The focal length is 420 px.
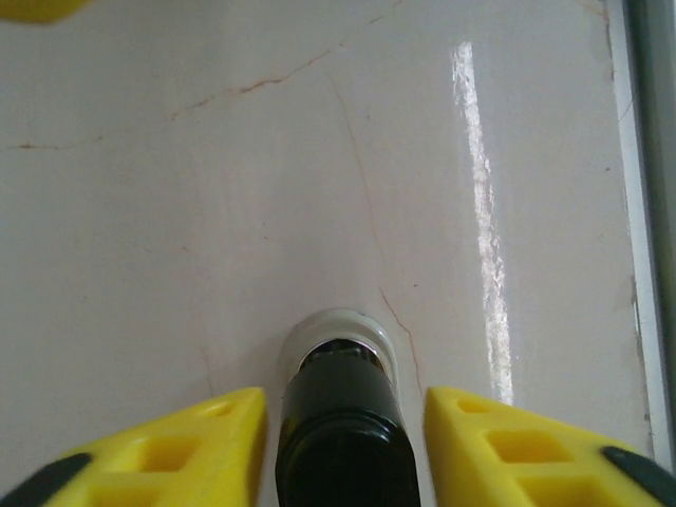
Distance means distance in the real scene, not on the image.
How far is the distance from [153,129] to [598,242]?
0.151 metres

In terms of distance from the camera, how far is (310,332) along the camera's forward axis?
0.440 ft

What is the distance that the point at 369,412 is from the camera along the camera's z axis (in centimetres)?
7.7

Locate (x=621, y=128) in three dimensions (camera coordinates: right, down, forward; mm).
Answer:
(95, -42, 139)

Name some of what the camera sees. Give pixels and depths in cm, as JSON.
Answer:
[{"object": "black cylinder", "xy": [343, 449], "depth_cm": 7.4}]

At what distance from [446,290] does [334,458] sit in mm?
77

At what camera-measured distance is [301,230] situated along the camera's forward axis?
13.5 cm

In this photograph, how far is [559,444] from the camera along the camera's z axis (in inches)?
2.57

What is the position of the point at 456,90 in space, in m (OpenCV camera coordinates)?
(0.039, -0.053, 0.136)

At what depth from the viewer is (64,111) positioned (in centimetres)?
13.1

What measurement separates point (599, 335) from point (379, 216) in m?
0.085

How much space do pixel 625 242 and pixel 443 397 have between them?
0.330 ft

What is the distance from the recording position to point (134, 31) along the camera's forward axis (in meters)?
0.132

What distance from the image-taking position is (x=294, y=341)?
134 millimetres

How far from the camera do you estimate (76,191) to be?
132 millimetres
